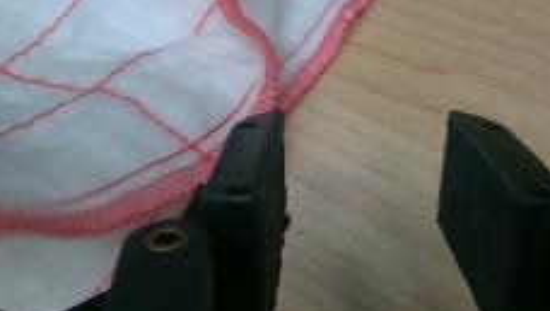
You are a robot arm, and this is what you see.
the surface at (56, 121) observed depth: 16.2 cm
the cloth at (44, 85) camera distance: 17.5 cm
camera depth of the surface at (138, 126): 15.9 cm
